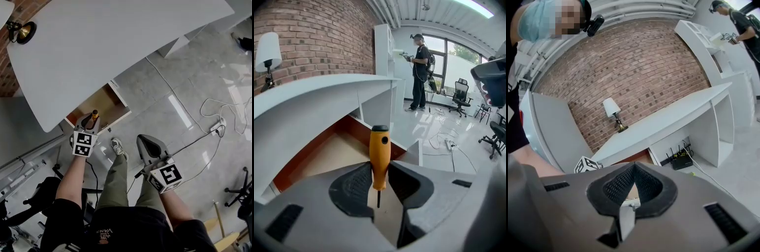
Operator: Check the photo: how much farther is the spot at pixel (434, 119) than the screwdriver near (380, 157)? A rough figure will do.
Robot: Approximately 60 in.
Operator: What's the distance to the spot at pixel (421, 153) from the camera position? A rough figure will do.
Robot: It's roughly 7 in from the lens.
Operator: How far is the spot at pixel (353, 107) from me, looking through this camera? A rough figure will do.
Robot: The camera is 8 in from the spot at pixel (353, 107).
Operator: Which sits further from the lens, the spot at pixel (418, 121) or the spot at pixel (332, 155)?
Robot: Looks like the spot at pixel (418, 121).
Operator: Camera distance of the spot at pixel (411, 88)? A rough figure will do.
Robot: 93 in, roughly.
